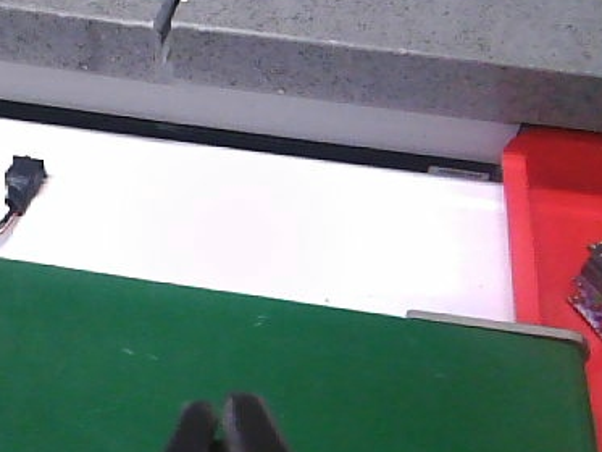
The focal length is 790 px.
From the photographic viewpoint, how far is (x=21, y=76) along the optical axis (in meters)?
0.515

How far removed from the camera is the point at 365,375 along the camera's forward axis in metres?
0.338

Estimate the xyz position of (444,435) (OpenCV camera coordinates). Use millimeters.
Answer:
(57, 83, 324)

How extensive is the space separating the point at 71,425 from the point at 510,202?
28.5 centimetres

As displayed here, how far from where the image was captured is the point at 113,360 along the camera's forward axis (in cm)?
33.0

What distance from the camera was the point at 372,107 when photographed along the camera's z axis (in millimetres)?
488

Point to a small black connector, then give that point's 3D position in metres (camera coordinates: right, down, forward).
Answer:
[25,178], at (-0.171, -0.030, 0.480)

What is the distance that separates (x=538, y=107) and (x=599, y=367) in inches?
5.83

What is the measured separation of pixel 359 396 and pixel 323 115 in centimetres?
23.0

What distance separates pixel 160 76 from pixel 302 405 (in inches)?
9.78

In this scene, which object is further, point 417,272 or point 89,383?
point 417,272

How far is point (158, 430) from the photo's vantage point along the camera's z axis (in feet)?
1.022

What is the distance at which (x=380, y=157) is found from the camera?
535 millimetres

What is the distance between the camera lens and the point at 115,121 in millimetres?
539

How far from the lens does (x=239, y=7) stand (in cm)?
47.8

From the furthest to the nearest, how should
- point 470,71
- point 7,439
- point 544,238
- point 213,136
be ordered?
point 213,136 → point 544,238 → point 470,71 → point 7,439

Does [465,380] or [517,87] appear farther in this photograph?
[517,87]

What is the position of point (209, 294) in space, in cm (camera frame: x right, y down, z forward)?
(-4.2, 3.1, 35.7)
